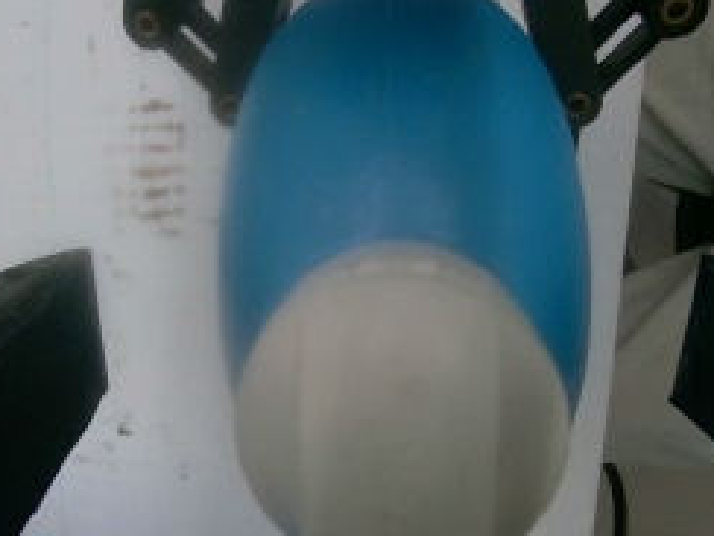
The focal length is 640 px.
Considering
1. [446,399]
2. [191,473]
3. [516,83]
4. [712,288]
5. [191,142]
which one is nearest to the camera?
[446,399]

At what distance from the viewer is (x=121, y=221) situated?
13.19 inches

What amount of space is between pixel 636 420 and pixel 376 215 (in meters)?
0.450

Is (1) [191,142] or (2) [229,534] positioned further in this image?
(2) [229,534]

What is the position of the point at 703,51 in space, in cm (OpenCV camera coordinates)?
(22.2, -13.9, 41.4)

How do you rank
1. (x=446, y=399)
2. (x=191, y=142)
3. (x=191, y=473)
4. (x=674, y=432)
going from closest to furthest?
(x=446, y=399) → (x=191, y=142) → (x=191, y=473) → (x=674, y=432)

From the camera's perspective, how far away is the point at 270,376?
5.6 cm

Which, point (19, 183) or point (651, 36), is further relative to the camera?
point (19, 183)

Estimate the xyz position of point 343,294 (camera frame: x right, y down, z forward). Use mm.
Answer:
(-1, 2, 54)

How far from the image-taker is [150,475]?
0.356 meters

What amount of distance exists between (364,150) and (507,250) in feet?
0.058

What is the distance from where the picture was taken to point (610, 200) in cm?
31.1

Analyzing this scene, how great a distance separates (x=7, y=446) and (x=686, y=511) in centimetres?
109.0

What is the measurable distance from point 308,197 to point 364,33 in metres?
0.027

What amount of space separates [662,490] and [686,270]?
61.7 cm

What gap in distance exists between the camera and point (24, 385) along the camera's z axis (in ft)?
0.273

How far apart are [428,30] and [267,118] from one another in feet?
0.070

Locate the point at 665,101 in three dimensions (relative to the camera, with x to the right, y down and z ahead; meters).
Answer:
(0.204, -0.111, 0.429)

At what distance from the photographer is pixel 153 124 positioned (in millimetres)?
326

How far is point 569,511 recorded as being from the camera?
13.18 inches

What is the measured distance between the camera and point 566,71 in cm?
10.7

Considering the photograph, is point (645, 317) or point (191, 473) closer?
point (191, 473)

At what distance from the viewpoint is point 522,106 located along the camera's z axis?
0.069 meters
